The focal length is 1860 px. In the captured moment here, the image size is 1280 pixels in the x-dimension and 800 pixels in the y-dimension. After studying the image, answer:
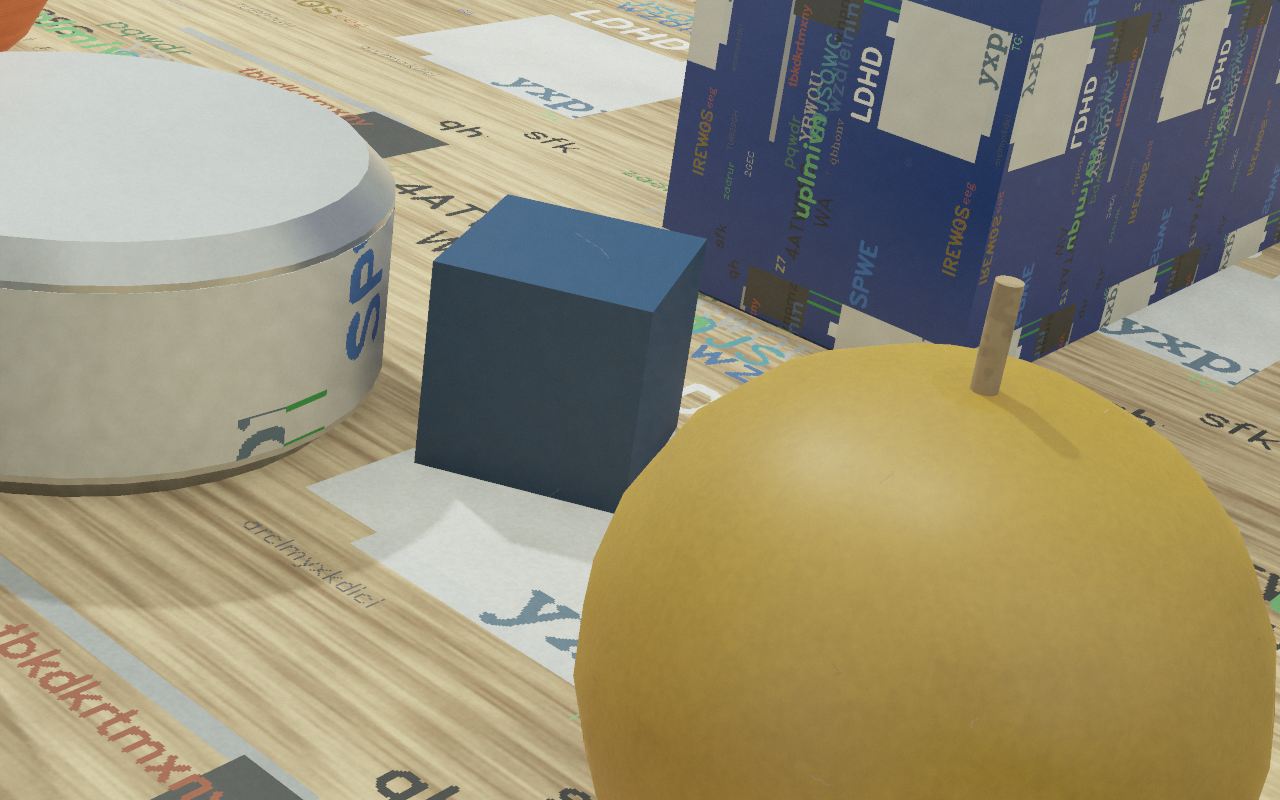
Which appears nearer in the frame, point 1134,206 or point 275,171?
point 275,171

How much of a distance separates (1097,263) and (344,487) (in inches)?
5.66

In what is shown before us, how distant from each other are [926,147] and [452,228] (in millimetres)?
93

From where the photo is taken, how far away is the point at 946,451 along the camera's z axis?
152 millimetres

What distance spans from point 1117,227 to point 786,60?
0.068 m

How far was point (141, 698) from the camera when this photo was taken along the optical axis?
20.1 cm

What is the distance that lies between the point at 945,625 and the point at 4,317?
12.8 centimetres

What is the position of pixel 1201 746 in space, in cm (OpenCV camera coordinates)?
(4.4, 2.7, 14.8)

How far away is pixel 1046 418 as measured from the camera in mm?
158

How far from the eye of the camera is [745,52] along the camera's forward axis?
30.6cm

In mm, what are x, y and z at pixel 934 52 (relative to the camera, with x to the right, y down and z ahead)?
(45, -53, 283)

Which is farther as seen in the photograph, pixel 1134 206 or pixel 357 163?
pixel 1134 206

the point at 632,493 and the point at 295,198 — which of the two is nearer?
the point at 632,493

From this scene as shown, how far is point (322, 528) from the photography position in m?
0.238

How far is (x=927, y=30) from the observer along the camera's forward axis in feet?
0.928

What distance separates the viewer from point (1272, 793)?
0.702 feet

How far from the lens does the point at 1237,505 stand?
280 millimetres
